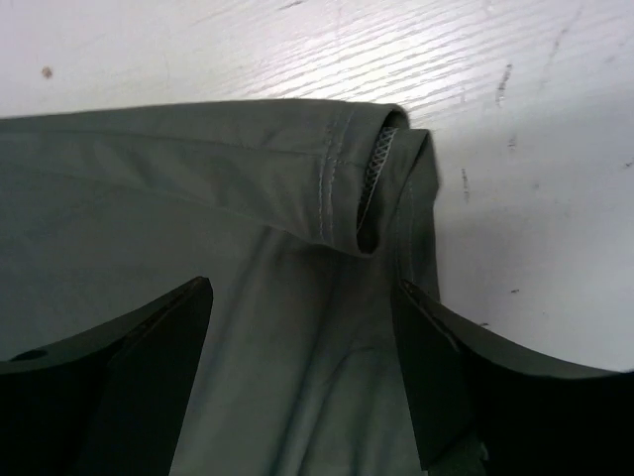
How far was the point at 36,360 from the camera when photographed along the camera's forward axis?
0.229 feet

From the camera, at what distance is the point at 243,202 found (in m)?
0.203

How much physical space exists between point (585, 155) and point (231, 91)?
162mm

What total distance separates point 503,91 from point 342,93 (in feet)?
0.226

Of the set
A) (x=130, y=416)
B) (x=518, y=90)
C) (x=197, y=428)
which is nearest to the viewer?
(x=130, y=416)

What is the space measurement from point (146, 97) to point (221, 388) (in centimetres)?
17.5

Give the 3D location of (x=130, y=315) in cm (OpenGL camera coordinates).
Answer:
(-4.9, -1.9, -10.1)

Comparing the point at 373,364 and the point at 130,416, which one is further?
the point at 373,364

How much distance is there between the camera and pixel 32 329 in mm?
274

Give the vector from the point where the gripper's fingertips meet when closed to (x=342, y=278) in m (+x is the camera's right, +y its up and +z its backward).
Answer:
(0.019, -0.001, -0.052)

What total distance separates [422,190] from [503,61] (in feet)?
0.201

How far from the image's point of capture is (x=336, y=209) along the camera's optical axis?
18.0 cm

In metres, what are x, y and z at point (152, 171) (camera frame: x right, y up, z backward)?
(-0.091, 0.040, -0.213)

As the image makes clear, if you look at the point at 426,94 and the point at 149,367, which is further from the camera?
the point at 426,94

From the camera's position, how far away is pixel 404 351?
12.8 cm

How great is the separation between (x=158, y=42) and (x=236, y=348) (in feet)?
0.562

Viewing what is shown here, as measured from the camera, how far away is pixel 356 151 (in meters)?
0.172

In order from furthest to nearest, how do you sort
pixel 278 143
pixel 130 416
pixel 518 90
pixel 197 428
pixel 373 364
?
pixel 197 428, pixel 373 364, pixel 278 143, pixel 518 90, pixel 130 416

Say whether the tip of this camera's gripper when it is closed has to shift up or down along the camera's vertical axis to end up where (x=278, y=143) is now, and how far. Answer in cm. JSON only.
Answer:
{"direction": "up", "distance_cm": 6.6}

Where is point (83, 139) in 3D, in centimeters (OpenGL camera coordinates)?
(-13.2, 5.9, -21.7)

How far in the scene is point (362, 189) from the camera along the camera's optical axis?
0.173m

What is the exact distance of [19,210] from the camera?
0.245 meters

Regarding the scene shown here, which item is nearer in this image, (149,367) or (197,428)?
(149,367)

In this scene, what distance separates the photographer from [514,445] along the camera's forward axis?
0.203 feet

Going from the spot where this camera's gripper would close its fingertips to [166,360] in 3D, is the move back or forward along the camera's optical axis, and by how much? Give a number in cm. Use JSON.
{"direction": "back", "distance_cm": 4.6}

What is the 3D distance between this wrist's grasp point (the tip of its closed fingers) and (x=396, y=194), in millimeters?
65

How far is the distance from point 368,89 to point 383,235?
0.066m
